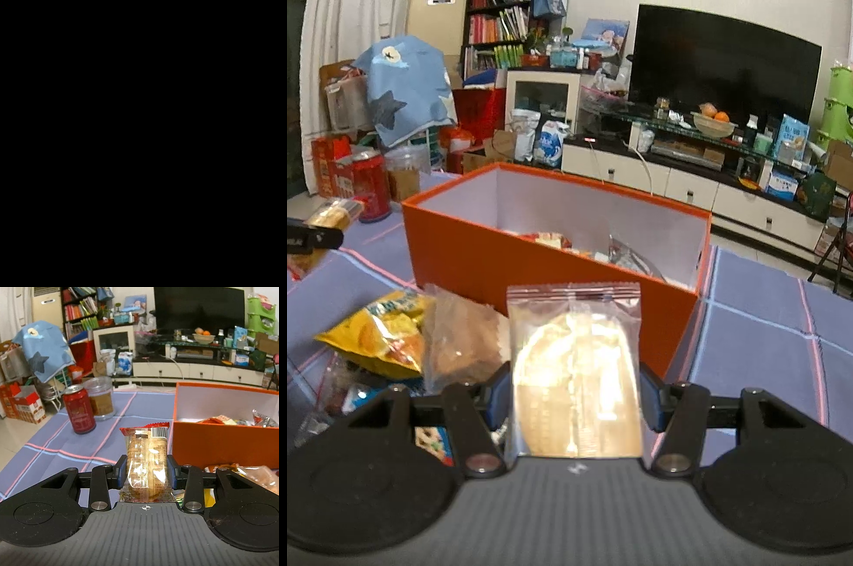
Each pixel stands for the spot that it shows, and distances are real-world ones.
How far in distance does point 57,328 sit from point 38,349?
362 mm

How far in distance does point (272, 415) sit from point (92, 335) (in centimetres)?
184.6

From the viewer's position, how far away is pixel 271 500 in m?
0.05

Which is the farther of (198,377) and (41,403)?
(198,377)

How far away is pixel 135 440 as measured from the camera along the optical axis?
150 mm

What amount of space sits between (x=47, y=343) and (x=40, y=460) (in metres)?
1.25

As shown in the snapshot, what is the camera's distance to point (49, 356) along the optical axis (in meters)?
1.07

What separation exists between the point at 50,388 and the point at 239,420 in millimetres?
1353

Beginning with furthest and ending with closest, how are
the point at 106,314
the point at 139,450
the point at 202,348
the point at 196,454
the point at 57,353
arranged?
the point at 106,314, the point at 202,348, the point at 57,353, the point at 196,454, the point at 139,450

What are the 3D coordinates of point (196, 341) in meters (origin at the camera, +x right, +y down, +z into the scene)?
(0.570, -0.858, 1.378)

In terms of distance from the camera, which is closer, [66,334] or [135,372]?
[135,372]

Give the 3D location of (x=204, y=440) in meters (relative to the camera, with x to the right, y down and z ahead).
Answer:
(0.099, 0.021, 0.230)

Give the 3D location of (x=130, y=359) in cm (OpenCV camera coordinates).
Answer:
(-10.4, -70.6, 158.3)

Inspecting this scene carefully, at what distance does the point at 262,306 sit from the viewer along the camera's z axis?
99.8 centimetres

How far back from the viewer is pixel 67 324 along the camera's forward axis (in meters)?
1.75

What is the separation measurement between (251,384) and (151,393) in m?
1.36

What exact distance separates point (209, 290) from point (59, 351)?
163.0 centimetres

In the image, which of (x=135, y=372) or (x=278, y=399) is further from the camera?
(x=135, y=372)

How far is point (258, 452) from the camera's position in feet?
0.71

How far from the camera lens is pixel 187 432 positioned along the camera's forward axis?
229 millimetres

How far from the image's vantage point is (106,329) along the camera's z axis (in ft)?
4.93

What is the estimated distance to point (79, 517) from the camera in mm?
52

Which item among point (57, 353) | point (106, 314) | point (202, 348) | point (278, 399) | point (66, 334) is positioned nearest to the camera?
point (278, 399)
